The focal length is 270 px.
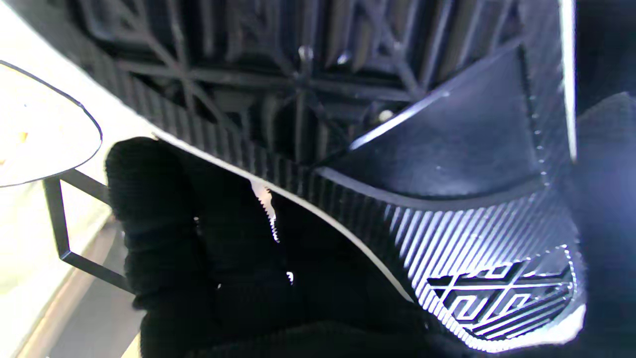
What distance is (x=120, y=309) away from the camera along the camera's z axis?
1.424 feet

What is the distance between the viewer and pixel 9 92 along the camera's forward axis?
12.8 centimetres

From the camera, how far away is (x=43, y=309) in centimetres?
40.3

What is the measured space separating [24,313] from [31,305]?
1.3 centimetres

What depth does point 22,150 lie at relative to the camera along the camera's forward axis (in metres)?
0.143

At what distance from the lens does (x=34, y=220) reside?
0.905 ft

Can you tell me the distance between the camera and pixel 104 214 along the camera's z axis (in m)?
0.416

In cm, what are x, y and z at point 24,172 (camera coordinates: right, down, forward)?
(-17.6, -0.2, 15.6)

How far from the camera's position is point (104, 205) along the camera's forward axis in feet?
1.320

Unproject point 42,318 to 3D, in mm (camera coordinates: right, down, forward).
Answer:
(-438, 220, 412)

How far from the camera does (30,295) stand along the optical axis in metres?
0.350

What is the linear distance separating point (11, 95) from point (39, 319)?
1.554 feet

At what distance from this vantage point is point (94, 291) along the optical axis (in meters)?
0.428

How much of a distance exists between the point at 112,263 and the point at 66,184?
0.670ft

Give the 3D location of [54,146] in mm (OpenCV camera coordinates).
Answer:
(-167, -18, 166)

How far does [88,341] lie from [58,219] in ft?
0.814
